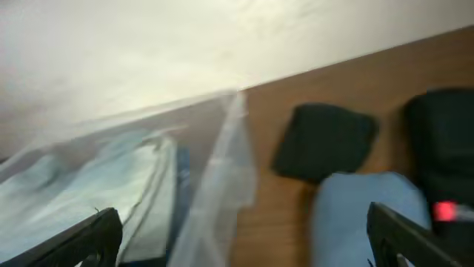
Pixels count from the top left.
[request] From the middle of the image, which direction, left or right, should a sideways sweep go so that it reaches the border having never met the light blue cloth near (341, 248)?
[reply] left
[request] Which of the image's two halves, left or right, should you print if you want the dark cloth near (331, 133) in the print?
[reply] right
